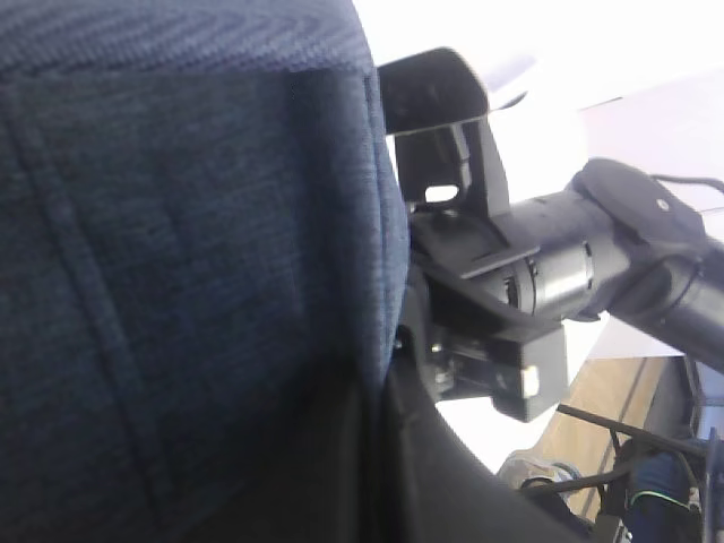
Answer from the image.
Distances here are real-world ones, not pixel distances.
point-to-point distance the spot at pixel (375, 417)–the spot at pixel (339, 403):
1.1 centimetres
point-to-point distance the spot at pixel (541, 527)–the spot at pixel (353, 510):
2.2 centimetres
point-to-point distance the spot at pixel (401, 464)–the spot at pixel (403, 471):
0.2 centimetres
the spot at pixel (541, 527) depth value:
6.4 centimetres
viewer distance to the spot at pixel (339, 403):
9.7 centimetres
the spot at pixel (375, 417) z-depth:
10.4 centimetres
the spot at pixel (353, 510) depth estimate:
6.9 centimetres
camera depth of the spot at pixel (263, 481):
7.4 centimetres
